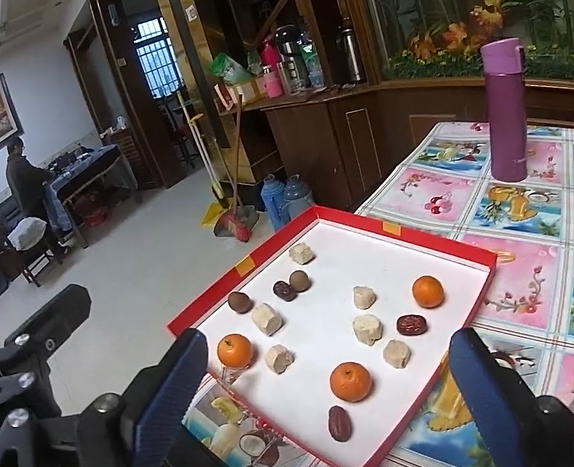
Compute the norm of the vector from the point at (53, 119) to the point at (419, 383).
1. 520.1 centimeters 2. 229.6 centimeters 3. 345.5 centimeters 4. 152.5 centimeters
1

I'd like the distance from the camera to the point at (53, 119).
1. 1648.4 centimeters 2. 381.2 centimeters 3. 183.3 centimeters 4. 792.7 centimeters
2

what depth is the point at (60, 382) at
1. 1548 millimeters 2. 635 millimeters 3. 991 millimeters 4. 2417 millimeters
1

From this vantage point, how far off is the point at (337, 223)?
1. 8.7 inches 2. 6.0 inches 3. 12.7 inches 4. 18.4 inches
4

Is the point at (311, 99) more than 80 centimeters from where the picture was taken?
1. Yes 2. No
1

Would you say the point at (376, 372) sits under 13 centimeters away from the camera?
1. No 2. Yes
1

